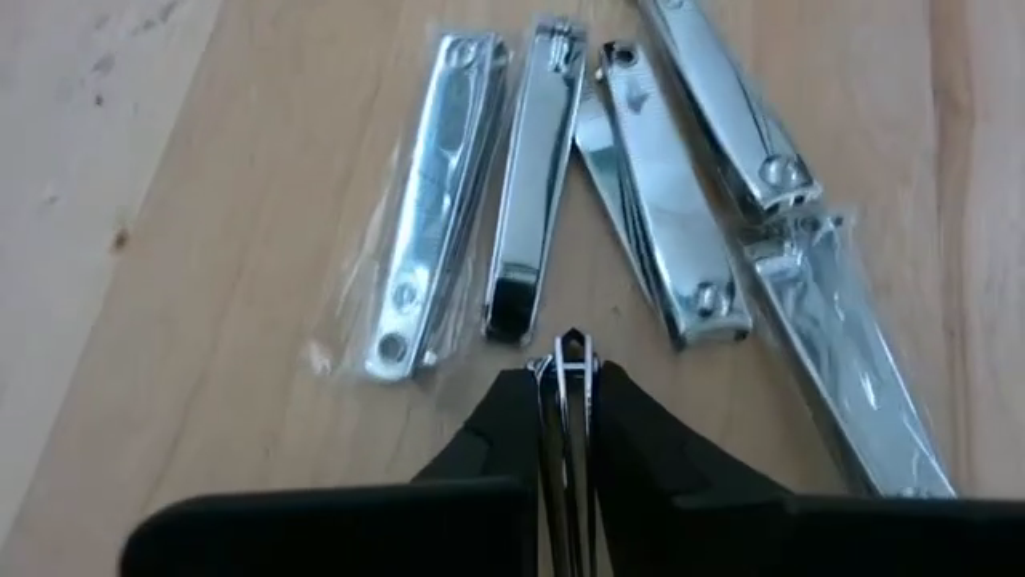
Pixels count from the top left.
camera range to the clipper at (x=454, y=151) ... 0.111 meters
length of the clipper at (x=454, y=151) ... 0.078 meters
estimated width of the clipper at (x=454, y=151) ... 0.016 meters
